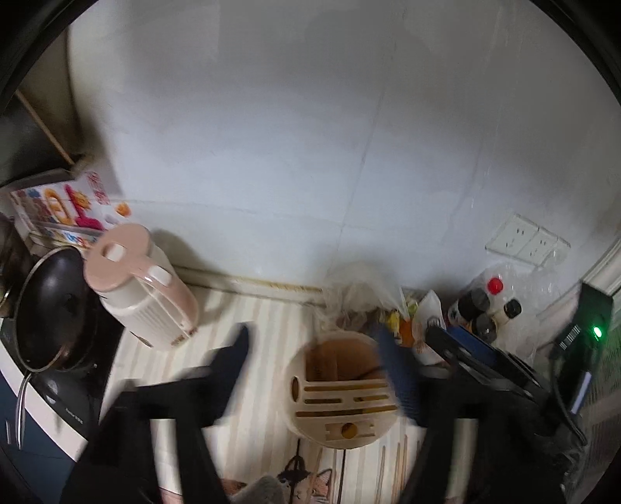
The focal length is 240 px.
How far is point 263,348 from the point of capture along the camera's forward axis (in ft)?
1.485

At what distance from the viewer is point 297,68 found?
0.182 m

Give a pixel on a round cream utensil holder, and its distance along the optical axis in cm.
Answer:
(342,392), 23.3 cm

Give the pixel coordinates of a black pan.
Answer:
(51, 310)

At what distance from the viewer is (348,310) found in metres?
0.410

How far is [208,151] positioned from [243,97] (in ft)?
0.295

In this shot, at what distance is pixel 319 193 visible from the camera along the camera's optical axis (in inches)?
12.48

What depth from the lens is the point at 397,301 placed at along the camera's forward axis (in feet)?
1.273

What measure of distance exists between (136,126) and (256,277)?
36.7 cm

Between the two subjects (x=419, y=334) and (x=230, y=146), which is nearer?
(x=230, y=146)

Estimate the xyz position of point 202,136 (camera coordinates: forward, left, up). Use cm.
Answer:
(24.8, 13.8, 16.3)

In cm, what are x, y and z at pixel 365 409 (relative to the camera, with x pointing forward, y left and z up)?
(22.4, -6.1, -16.2)

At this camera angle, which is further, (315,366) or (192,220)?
(192,220)

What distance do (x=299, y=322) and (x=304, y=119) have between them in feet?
1.290

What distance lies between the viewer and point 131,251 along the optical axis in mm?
273

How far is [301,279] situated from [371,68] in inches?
15.42

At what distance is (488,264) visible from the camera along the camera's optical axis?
39.3 centimetres

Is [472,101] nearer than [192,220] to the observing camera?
Yes

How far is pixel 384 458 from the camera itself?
0.335m
